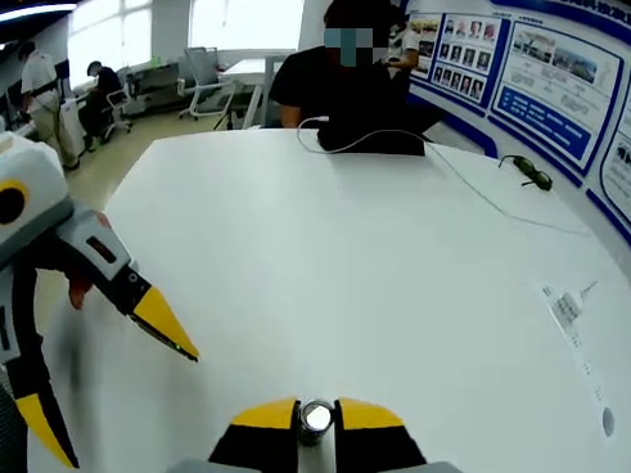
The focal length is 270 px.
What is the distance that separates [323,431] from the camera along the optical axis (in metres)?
0.100

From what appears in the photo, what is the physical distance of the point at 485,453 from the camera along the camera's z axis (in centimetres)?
12.3

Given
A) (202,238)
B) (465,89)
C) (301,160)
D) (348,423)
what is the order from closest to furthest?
(348,423)
(202,238)
(301,160)
(465,89)

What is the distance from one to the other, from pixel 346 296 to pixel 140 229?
0.244m

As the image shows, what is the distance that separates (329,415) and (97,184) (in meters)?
2.671

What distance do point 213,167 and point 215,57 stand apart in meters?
4.168

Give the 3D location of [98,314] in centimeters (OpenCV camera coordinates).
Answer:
(-19.8, 6.2, 18.0)

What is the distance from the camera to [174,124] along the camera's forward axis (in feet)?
9.755

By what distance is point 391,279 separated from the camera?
0.827 ft

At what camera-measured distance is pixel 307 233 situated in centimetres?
29.1

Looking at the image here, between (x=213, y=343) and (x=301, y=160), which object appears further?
(x=301, y=160)

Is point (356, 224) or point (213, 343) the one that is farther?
point (356, 224)

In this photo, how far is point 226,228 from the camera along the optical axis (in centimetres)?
28.4

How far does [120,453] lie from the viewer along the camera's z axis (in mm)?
100

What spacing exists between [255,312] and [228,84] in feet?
6.272

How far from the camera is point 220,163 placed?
40.5cm

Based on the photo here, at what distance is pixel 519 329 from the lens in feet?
0.709

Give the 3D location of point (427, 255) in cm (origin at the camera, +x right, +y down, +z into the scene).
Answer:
(12.6, 1.9, 28.7)

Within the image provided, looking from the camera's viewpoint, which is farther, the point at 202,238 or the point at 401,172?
the point at 401,172

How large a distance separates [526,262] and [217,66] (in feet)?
14.701

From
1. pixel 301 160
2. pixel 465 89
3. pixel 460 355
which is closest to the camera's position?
pixel 460 355

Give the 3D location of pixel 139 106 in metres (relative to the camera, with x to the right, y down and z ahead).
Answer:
(-2.698, -2.142, 3.222)

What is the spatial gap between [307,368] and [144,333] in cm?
13.5
